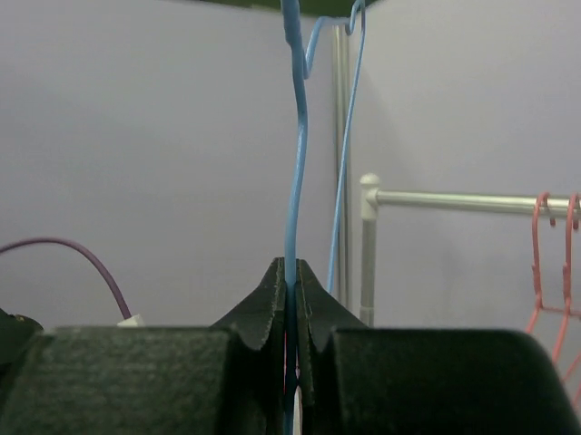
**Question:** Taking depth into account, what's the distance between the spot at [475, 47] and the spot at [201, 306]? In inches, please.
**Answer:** 29.3 in

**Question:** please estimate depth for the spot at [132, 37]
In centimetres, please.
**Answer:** 67.9 cm

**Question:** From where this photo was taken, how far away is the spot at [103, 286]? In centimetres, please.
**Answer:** 70.2 cm

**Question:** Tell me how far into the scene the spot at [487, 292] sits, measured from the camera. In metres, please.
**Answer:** 0.614 m

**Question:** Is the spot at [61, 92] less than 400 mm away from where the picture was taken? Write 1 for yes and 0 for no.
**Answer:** 0

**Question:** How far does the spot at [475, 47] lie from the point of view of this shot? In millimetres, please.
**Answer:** 607 mm

